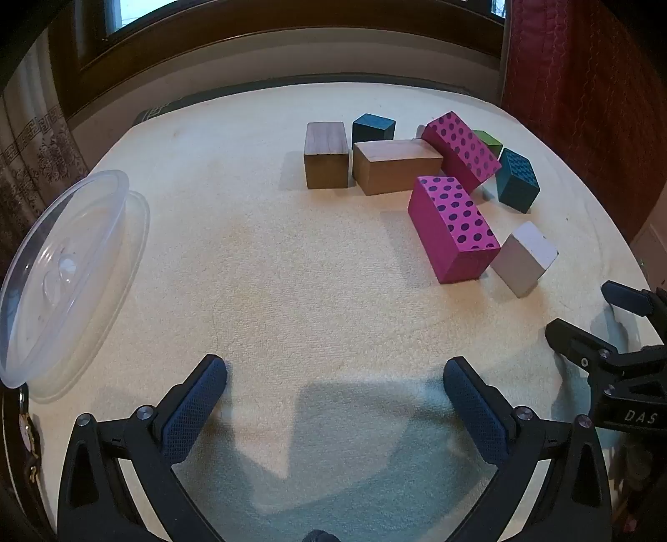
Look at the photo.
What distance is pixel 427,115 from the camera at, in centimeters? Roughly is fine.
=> 27
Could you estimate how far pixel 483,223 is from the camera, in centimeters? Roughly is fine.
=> 13
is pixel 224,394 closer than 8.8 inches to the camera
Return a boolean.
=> True
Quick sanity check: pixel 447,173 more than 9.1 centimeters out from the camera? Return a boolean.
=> True
